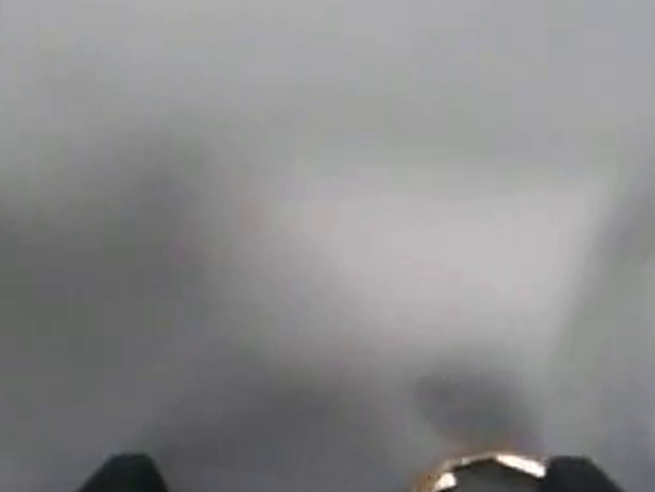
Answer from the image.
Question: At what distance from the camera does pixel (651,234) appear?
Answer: 0.146 m

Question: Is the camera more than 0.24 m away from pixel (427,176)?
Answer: No

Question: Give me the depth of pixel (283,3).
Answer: 0.133 m

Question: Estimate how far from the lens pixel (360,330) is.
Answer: 0.134 m

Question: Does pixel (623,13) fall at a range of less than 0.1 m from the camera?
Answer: No

